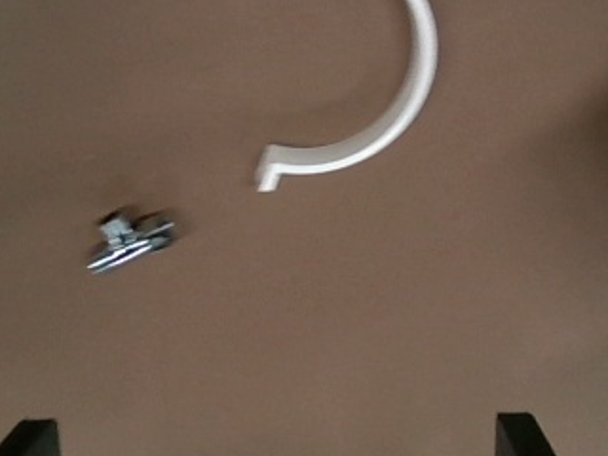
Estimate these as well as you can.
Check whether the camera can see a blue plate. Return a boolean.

false

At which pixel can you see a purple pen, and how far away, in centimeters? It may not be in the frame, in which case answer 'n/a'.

n/a

